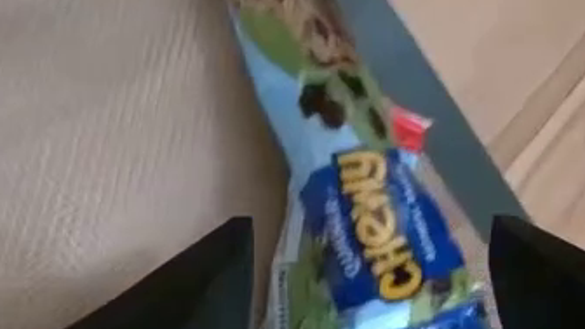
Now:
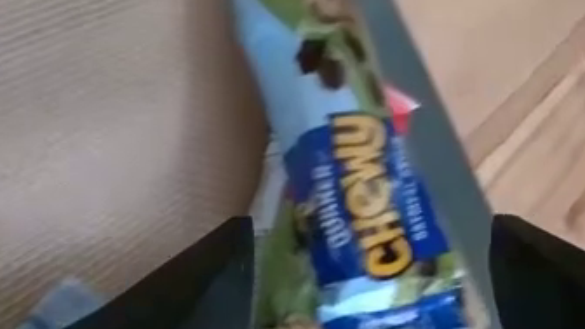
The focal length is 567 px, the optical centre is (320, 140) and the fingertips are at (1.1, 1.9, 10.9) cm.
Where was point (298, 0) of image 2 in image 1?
[296, 49]
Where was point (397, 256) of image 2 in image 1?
[408, 278]
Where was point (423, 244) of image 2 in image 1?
[433, 264]
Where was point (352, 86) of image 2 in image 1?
[353, 123]
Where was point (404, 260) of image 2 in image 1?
[416, 281]
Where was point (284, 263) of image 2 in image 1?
[309, 293]
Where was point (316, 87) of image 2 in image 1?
[320, 128]
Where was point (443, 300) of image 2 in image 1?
[462, 313]
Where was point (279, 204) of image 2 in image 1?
[300, 238]
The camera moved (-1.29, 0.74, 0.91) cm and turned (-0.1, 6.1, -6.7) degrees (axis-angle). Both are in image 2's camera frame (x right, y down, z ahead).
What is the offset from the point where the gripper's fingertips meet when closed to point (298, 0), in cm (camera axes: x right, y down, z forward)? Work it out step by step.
Match in image 1: (296, 49)
Lens distortion: small
Without the rotation = (296, 49) rotated by (0.1, -6.1, 6.7) degrees = (246, 41)
Shift in x = 246 - 298 = -52 px
Pixels from centre = 246 - 320 = -74 px
Depth = (focal length * move right - pixels from centre * move ahead) / shift = (567 * (-1.29) - (-74) * 0.91) / (-52) = (-731.43 - (-67.34)) / (-52) = -664.09 / (-52) = 12.8 cm
Right of the camera = (x - centre x) * depth / focal length = (298 - 320) * 12.8 / 567 = -0.5 cm
Down from the camera = (y - centre y) * depth / focal length = (0 - 140) * 12.8 / 567 = -3.2 cm
From the fingertips = (right, down, depth) - fingertips = (-0.5, -3.2, 12.8) - (1.1, 1.9, 10.9) = (-1.6, -5.1, 1.9) cm
Between the fingers? no
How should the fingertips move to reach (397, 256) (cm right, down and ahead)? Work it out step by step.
Match in image 1: (408, 278)
Lens distortion: small
Without the rotation = (408, 278) rotated by (0.1, -6.1, 6.7) degrees = (331, 281)
Shift in x = 331 - 397 = -66 px
Pixels from centre = 331 - 320 = 11 px
Depth = (focal length * move right - pixels from centre * move ahead) / shift = (567 * (-1.29) - 11 * 0.91) / (-66) = (-731.43 - 10.01) / (-66) = -741.44 / (-66) = 11.2 cm
Right of the camera = (x - centre x) * depth / focal length = (397 - 320) * 11.2 / 567 = 1.5 cm
Down from the camera = (y - centre y) * depth / focal length = (256 - 140) * 11.2 / 567 = 2.3 cm
From the fingertips = (right, down, depth) - fingertips = (1.5, 2.3, 11.2) - (1.1, 1.9, 10.9) = (0.4, 0.4, 0.3) cm
Between the fingers? yes
